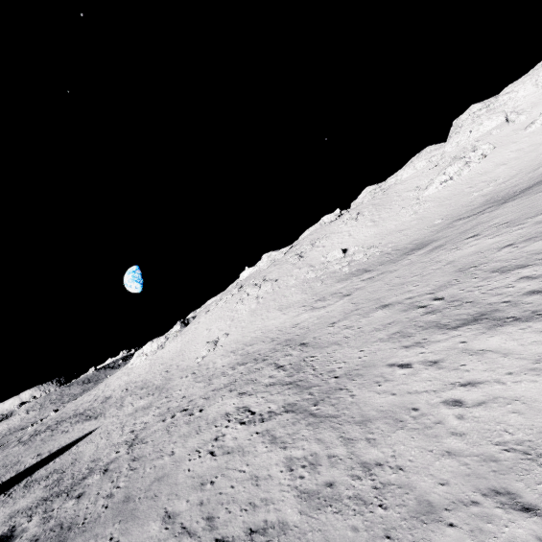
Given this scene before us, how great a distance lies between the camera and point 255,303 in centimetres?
4532

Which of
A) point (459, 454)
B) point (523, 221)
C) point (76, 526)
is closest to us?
point (459, 454)

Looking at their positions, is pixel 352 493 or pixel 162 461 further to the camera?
pixel 162 461

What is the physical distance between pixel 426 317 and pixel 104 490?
2047 cm

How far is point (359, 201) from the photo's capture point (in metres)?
66.9

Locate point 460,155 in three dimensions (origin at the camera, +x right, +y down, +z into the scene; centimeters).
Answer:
(3081, -1864, 4897)

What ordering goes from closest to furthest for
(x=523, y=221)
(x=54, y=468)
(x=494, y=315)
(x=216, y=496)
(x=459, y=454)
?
(x=459, y=454) → (x=216, y=496) → (x=494, y=315) → (x=523, y=221) → (x=54, y=468)

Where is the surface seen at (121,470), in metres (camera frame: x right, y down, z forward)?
(-9.22, 12.31, 19.37)

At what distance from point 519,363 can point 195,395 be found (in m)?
23.7

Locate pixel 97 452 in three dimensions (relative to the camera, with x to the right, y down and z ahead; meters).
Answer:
(-15.05, 15.73, 27.22)

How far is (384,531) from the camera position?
7.88m

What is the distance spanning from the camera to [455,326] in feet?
48.3

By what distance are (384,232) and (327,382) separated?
33.0 meters

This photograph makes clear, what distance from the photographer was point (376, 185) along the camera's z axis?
219 feet

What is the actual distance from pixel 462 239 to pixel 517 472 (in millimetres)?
21758

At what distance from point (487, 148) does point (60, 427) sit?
7268 cm

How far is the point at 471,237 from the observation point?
24.5 m

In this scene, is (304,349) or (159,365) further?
(159,365)

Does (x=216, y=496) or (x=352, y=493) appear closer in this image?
(x=352, y=493)

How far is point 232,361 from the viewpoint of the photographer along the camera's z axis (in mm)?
31304

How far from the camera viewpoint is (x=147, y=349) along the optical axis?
56.8 metres

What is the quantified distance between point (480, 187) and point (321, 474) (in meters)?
42.9

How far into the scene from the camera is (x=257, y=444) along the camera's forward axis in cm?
1416
